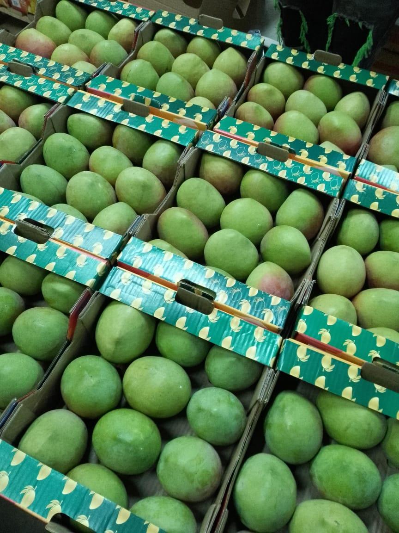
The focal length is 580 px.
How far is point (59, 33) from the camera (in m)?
1.394
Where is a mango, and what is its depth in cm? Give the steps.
Location: (293, 428)
Edge pixels: (286, 390), (299, 463)
Apparent span = √((299 − 286)² + (463 − 390)²) = 74 px
Physical span ≈ 10.9 cm
Distance = focal length × physical span / apparent span = 580 × 10.9 / 74 = 85.4 cm
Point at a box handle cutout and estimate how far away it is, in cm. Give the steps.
Location: (33, 231)
Edge pixels: (15, 226), (51, 235)
Apparent span = √((51 − 15)² + (235 − 226)²) = 37 px
Physical span ≈ 6.0 cm
Distance = focal length × physical span / apparent span = 580 × 6.0 / 37 = 94.1 cm
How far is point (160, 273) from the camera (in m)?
0.910
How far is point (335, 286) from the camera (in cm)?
98.5
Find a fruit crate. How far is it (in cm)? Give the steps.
Location: (276, 106)
Edge pixels: (235, 98), (378, 111)
Apparent span = √((378 − 235)² + (111 − 98)²) = 144 px
Physical span ≈ 31.2 cm
Distance = focal length × physical span / apparent span = 580 × 31.2 / 144 = 125.7 cm
